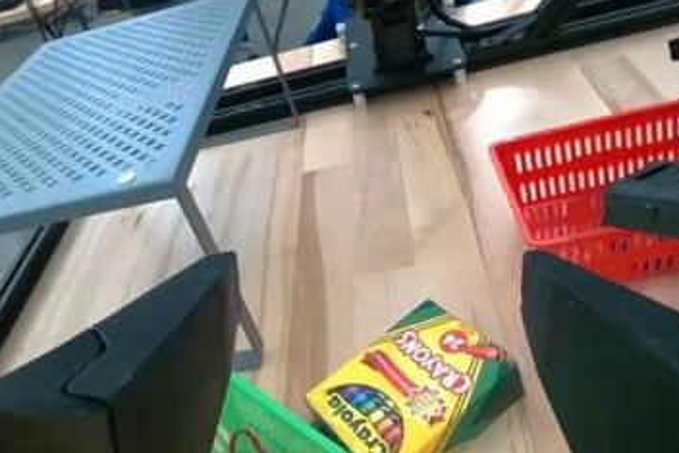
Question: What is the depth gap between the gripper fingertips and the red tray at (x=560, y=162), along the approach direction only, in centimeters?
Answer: 32.5 centimeters

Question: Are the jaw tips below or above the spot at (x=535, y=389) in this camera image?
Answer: above

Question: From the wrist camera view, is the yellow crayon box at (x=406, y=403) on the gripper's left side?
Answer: nope

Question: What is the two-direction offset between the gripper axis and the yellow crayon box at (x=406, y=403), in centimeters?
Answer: 3.1 centimeters right, 17.0 centimeters down

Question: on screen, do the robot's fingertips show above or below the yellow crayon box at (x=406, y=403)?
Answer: above

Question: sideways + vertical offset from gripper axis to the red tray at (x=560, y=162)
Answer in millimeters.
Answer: 155 millimeters right, 88 millimeters down

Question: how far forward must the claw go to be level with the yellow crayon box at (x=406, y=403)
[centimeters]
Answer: 17.2 centimeters

